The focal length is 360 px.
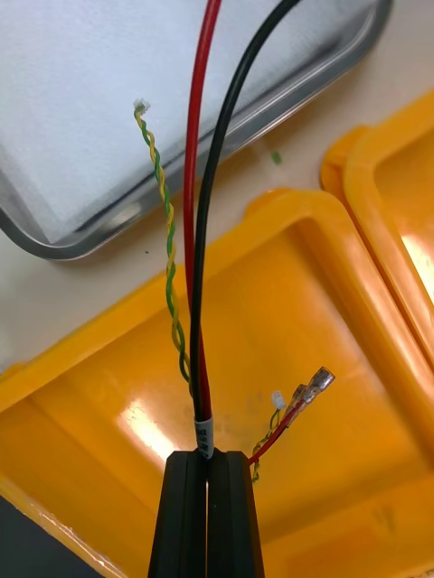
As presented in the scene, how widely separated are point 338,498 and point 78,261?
33.3 cm

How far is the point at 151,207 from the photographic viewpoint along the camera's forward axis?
214 mm

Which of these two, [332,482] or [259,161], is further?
[332,482]

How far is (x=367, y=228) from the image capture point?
18.4 cm

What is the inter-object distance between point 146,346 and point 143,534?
0.624ft

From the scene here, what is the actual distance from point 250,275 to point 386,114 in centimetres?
13.6

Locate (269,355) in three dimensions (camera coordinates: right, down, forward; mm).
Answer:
(49, 54, 288)

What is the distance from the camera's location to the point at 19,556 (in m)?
0.346

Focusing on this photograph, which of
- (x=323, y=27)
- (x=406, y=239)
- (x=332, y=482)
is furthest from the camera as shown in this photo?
(x=332, y=482)

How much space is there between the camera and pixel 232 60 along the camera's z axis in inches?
8.03

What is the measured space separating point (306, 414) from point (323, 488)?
0.315 ft

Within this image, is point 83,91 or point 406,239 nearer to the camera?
point 83,91

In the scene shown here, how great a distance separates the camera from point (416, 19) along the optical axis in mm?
205

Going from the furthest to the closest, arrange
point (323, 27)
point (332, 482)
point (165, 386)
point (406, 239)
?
point (332, 482)
point (165, 386)
point (406, 239)
point (323, 27)

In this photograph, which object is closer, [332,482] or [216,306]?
[216,306]

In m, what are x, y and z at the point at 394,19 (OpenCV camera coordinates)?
(0.108, -0.157, 0.205)

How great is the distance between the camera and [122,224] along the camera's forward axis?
8.62 inches

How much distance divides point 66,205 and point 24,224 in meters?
0.029

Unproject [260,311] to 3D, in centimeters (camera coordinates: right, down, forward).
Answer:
(3.9, 1.7, 27.3)

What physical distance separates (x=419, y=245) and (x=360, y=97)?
0.110 metres

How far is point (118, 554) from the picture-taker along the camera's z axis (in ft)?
0.972

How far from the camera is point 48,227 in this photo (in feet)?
0.758

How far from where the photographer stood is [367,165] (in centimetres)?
17.2
